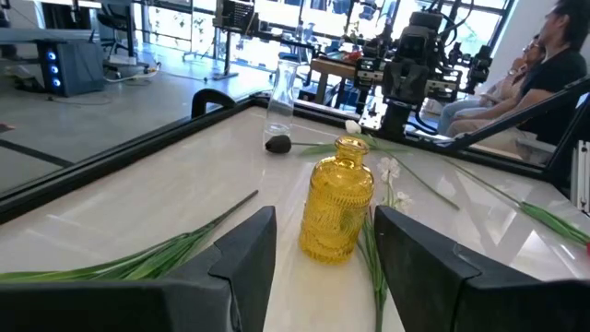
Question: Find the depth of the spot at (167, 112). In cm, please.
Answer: 293.0cm.

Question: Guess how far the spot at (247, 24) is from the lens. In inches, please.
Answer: 142.6in.

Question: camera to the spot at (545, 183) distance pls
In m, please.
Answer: 0.658m.

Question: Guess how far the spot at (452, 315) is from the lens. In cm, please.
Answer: 6.1cm.

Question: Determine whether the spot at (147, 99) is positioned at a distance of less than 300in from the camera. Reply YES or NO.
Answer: YES.

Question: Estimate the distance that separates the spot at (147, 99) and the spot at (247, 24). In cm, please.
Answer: 149.5cm.

